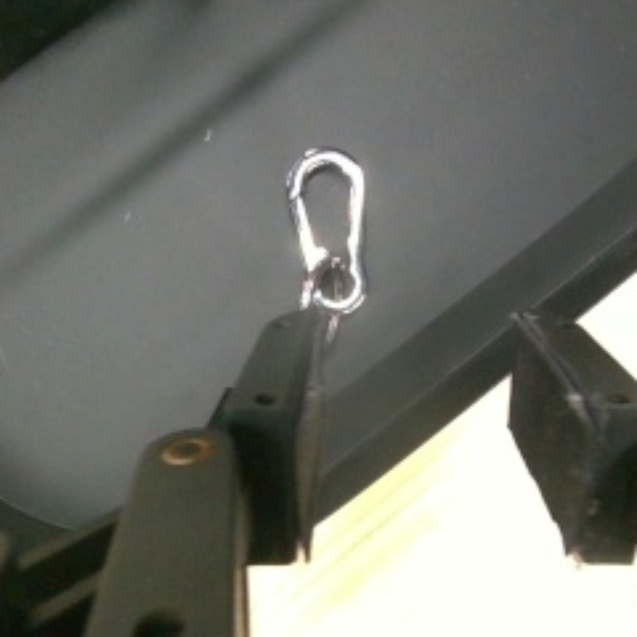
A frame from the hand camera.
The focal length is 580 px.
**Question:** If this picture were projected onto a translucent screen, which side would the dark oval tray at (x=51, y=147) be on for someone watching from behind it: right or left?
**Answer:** Right.

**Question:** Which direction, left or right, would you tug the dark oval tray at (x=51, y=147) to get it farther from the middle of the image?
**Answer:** Left.

